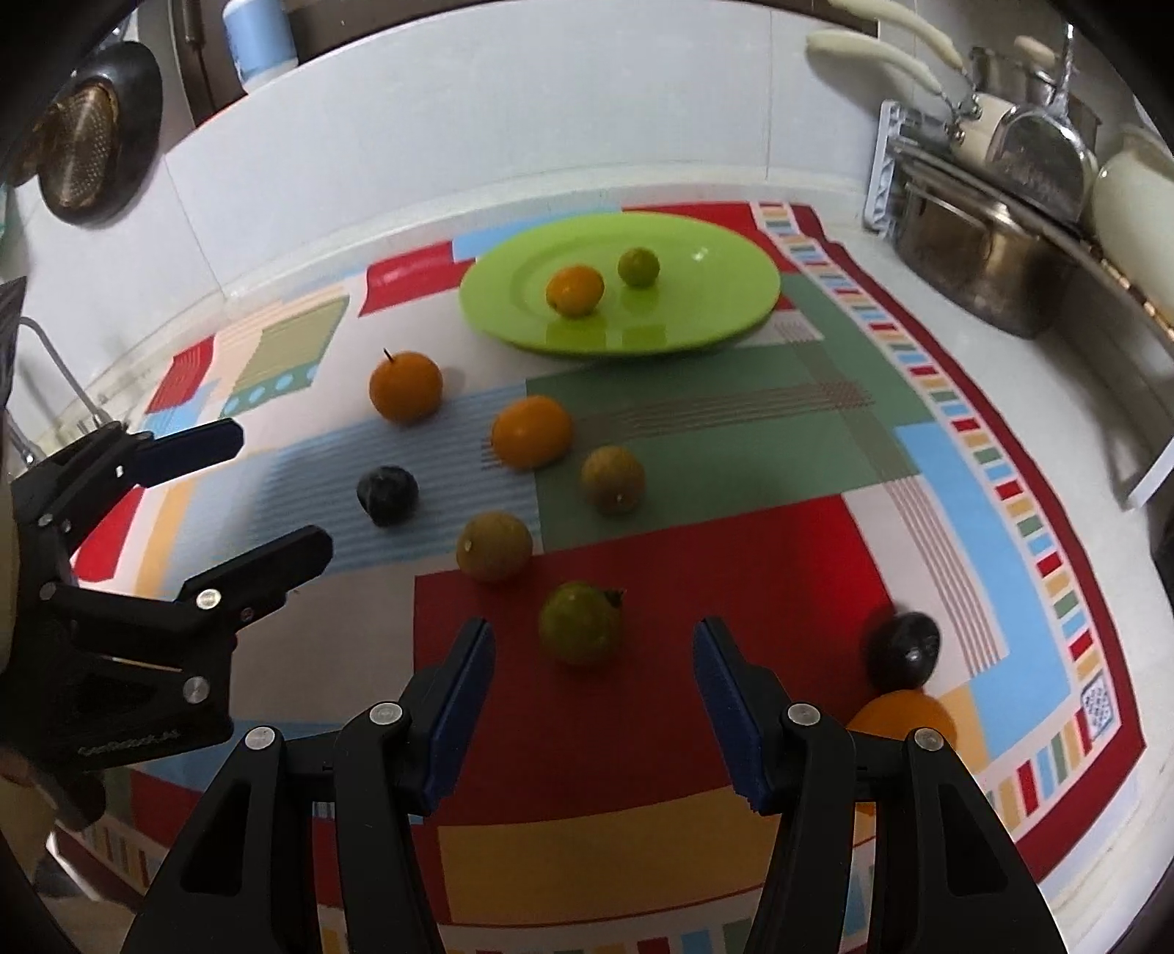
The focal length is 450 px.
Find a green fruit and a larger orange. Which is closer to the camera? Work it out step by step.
Green fruit: at (580, 624), depth ≈ 13.5 cm
Larger orange: at (532, 432), depth ≈ 18.3 cm
Depths: 13.5 < 18.3
Answer: green fruit
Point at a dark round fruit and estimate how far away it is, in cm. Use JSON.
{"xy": [389, 492], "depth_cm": 17.5}
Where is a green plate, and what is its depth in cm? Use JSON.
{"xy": [715, 289], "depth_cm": 26.7}
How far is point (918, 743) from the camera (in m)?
0.06
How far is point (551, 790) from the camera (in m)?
0.12
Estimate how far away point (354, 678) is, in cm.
15.0
